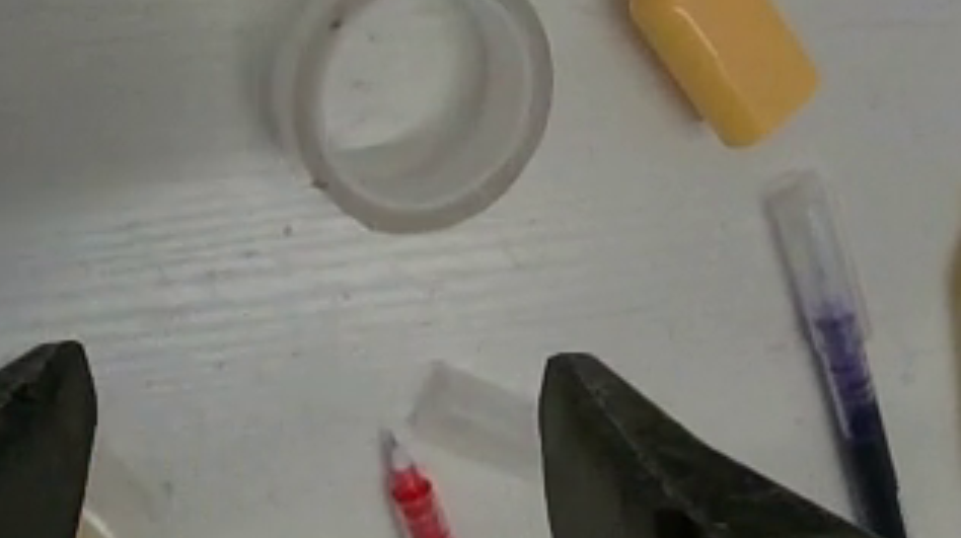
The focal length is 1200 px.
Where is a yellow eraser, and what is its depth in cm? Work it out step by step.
Pixel: (713, 25)
Endpoints: (673, 74), (773, 4)
Span in pixels = sqrt((773 - 673)^2 + (74 - 4)^2) = 122 px
Actual span ≈ 2.3 cm
Distance from the camera = focal length * actual span / span in pixels = 1200 * 2.3 / 122 = 22.6 cm
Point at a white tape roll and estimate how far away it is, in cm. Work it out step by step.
Pixel: (427, 177)
Endpoints: (272, 94), (551, 94)
Span in pixels = 551 - 272 = 279 px
Actual span ≈ 5.6 cm
Distance from the camera = focal length * actual span / span in pixels = 1200 * 5.6 / 279 = 24.1 cm
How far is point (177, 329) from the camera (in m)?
0.234
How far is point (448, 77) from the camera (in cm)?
23.5
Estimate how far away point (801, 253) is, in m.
0.267
